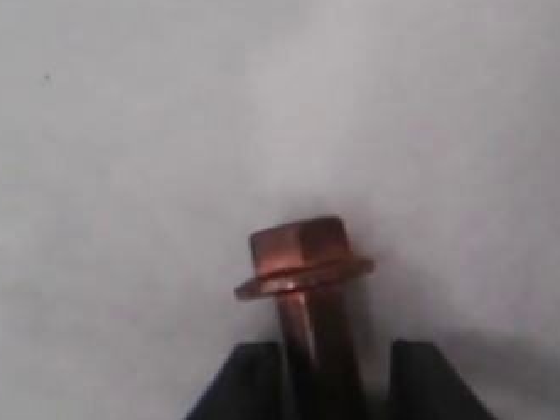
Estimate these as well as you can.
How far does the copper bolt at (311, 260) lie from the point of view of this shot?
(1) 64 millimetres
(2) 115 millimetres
(2) 115 millimetres
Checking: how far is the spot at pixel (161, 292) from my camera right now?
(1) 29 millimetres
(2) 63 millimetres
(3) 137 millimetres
(3) 137 millimetres
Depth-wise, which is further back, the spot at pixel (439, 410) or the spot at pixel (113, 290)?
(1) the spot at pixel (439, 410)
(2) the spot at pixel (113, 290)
(2) the spot at pixel (113, 290)
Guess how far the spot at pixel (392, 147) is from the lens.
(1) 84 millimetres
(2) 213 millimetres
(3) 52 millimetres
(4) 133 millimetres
(4) 133 millimetres
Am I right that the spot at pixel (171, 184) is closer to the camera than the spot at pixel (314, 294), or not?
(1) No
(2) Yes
(1) No
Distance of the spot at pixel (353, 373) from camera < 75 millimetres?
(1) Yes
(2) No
(2) No
